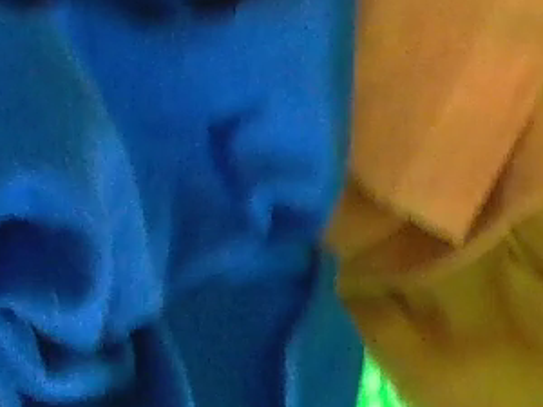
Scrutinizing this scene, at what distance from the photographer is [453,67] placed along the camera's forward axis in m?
0.184

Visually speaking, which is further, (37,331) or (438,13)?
(438,13)

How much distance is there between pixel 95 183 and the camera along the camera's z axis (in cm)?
9.7

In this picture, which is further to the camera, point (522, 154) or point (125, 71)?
point (522, 154)

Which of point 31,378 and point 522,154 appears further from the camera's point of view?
point 522,154

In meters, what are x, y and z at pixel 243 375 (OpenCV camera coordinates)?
(-0.006, 0.034, 0.146)

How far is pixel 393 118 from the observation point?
19.0cm

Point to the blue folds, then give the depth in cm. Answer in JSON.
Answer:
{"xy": [60, 149], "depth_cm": 9.5}

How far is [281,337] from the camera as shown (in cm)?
15.2

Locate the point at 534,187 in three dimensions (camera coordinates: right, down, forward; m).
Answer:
(0.065, -0.004, 0.176)

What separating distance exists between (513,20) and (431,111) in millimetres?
31

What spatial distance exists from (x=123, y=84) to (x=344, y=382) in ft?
0.281

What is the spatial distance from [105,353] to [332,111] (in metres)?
0.068

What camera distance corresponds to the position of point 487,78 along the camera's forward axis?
0.182 meters

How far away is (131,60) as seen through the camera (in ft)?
0.439

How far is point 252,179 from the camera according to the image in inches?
5.89

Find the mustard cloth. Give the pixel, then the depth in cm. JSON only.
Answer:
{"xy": [511, 40], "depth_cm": 18.0}

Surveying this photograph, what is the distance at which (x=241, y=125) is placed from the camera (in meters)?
0.145

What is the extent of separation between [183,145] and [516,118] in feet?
0.292
